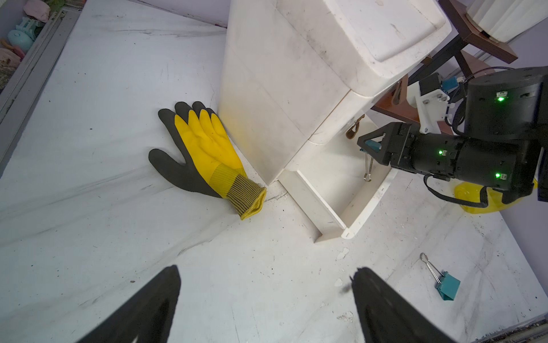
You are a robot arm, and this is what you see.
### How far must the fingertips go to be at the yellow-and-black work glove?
I'd put it at 23.9 centimetres.

